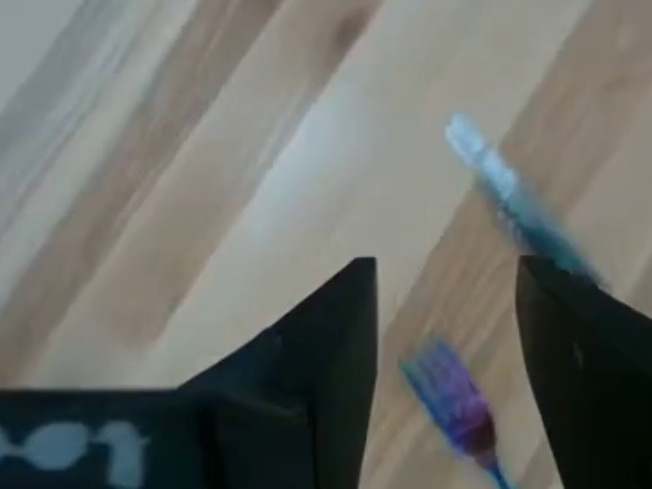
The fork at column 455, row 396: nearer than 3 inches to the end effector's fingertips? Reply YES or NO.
NO
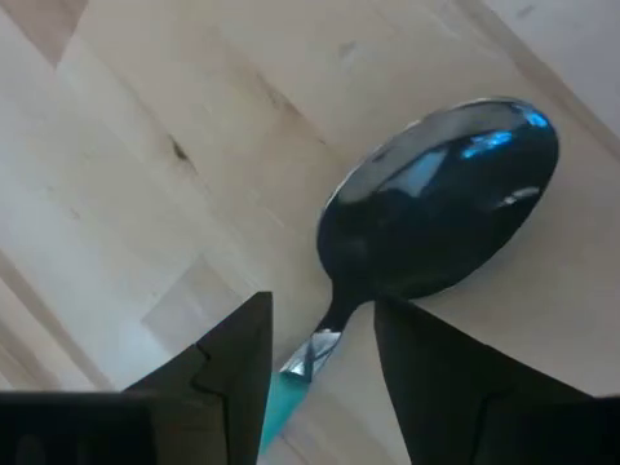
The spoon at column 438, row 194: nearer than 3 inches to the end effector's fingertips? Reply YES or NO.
YES
